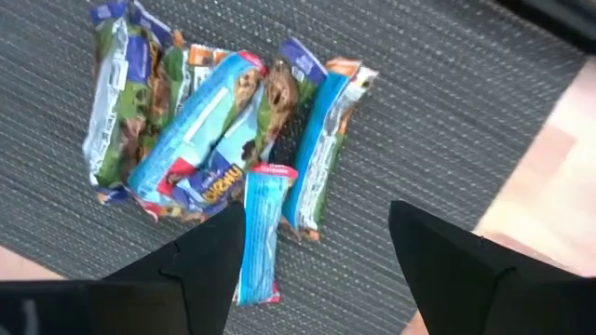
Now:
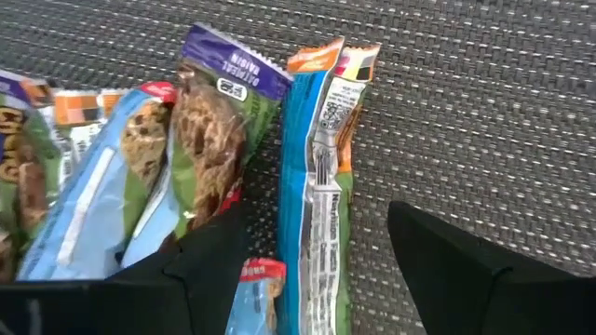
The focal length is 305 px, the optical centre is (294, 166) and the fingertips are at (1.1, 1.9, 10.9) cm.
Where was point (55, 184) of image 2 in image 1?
[176, 96]
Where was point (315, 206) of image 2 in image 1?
[322, 146]
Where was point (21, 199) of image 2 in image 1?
[153, 99]
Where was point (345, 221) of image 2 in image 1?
[334, 158]
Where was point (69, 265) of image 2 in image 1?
[189, 144]
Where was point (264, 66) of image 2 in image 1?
[315, 65]
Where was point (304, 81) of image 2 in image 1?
[334, 78]
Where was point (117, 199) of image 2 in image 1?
[223, 116]
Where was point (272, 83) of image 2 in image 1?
[316, 74]
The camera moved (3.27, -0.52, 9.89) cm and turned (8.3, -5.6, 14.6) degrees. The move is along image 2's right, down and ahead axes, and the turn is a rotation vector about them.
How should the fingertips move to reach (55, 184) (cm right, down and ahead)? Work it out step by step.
Same point in image 1: (176, 96)
Lens distortion: small
Corrected for the turn = (176, 96) rotated by (-8.3, 5.6, -14.6) degrees = (203, 169)
Shift in x = 203 - 55 = 148 px
Pixels from centre = 203 - 294 = -91 px
Depth = (focal length × move right - pixels from centre × move ahead) / shift = (305 × 3.27 - (-91) × 9.89) / 148 = (997.35 - (-899.99)) / 148 = 1897.34 / 148 = 12.8 cm
Right of the camera ≈ -10.2 cm
Down from the camera ≈ 0.8 cm
Offset = (right, down, depth) - fingertips = (-10.2, 0.8, 12.8) - (1.1, 1.9, 10.9) = (-11.3, -1.1, 1.9) cm
Would the fingertips close on that exact spot? no
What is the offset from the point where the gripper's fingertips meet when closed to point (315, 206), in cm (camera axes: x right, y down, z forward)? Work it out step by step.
Same point in image 1: (322, 146)
Lens distortion: small
Corrected for the turn = (322, 146) rotated by (-8.3, 5.6, -14.6) degrees = (352, 180)
Shift in x = 352 - 315 = 37 px
Pixels from centre = 352 - 294 = 58 px
Depth = (focal length × move right - pixels from centre × move ahead) / shift = (305 × 3.27 - 58 × 9.89) / 37 = (997.35 - 573.62) / 37 = 423.73 / 37 = 11.5 cm
Right of the camera = (x - centre x) × depth / focal length = (315 - 294) × 11.5 / 305 = 0.8 cm
Down from the camera = (y - centre y) × depth / focal length = (206 - 166) × 11.5 / 305 = 1.5 cm
Offset = (right, down, depth) - fingertips = (0.8, 1.5, 11.5) - (1.1, 1.9, 10.9) = (-0.3, -0.4, 0.6) cm
Would the fingertips close on that exact spot? maybe
